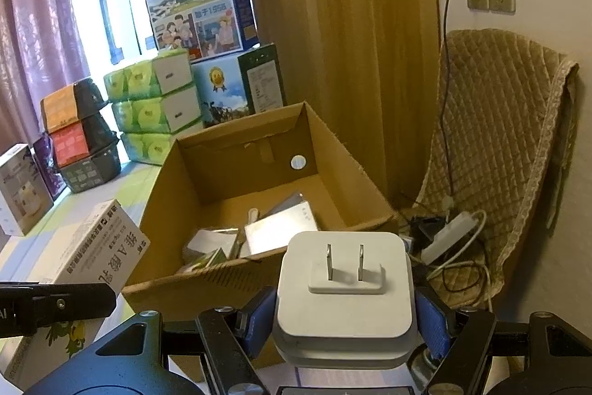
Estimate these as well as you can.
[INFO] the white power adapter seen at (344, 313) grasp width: 2.0 inches
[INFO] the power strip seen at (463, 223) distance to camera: 29.8 inches
